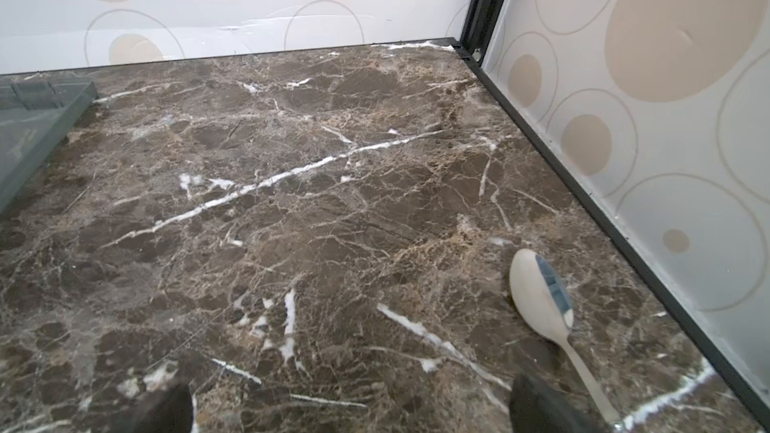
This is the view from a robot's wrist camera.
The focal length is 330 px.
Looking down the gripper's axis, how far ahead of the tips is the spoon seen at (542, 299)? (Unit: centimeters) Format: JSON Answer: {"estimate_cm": 9.5}
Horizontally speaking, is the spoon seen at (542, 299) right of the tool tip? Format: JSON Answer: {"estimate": true}
